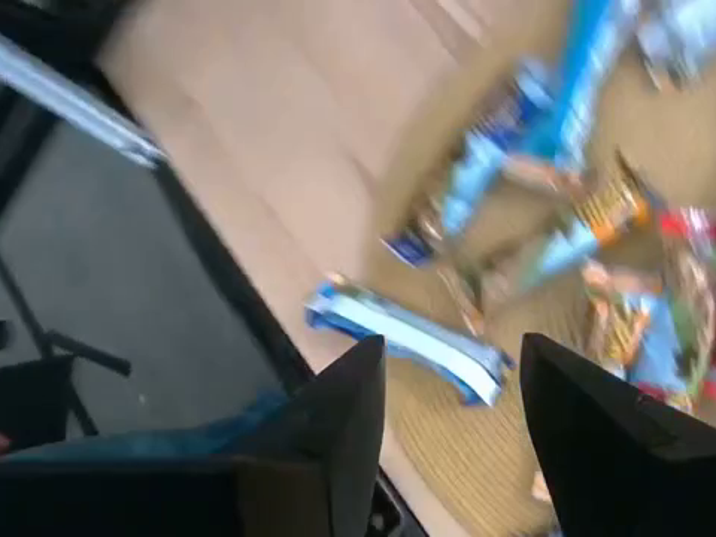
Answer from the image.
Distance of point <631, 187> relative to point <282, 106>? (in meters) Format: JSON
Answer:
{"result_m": 0.240}
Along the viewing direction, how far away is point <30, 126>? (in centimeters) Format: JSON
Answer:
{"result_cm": 47.7}
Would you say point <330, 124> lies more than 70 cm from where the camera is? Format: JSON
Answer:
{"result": false}
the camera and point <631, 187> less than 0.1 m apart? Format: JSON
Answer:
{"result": false}
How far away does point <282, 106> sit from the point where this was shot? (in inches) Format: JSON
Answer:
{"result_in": 14.0}
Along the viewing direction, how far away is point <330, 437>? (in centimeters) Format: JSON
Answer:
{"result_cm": 6.2}
